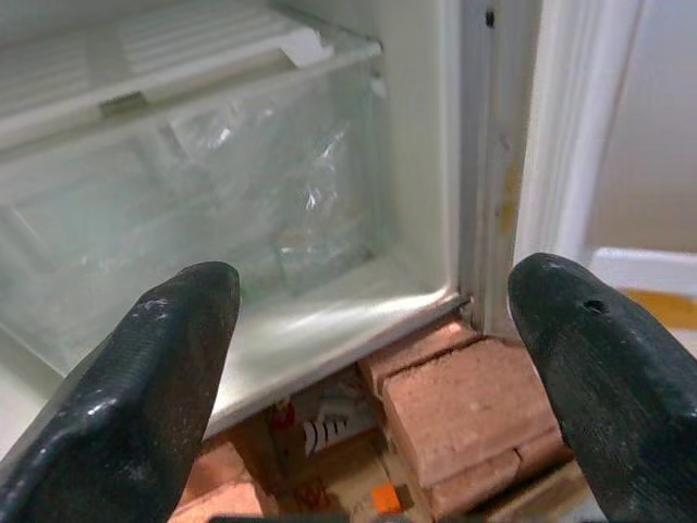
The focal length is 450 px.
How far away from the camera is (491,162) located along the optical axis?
12.29 inches

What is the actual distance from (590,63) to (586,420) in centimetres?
18.2

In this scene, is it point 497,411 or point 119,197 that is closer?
point 119,197

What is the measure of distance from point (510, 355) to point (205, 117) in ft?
1.160

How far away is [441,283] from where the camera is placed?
44.7 centimetres

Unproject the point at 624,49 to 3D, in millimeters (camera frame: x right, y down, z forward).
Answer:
(118, -91, 191)

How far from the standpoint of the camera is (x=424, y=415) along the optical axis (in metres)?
0.413

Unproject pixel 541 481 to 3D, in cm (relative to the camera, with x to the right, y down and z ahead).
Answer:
(19.7, 22.8, 45.9)

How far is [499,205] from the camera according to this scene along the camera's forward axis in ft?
1.071

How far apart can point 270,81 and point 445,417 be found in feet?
1.066

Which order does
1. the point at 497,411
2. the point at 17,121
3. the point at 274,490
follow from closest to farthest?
the point at 17,121 < the point at 497,411 < the point at 274,490

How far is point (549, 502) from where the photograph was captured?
1.584 ft

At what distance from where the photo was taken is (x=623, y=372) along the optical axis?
0.064 metres

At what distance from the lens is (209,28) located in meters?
0.378

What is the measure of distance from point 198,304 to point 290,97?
12.16 inches

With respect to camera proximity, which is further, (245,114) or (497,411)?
(497,411)

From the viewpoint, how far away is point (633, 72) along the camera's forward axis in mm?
236

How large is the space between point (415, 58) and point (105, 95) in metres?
0.219

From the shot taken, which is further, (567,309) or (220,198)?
(220,198)

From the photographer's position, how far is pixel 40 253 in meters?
0.334

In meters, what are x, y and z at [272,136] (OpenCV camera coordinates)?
(-0.064, -0.102, 0.366)

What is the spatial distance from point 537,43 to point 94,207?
1.035 ft

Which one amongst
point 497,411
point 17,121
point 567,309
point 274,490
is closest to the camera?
point 567,309
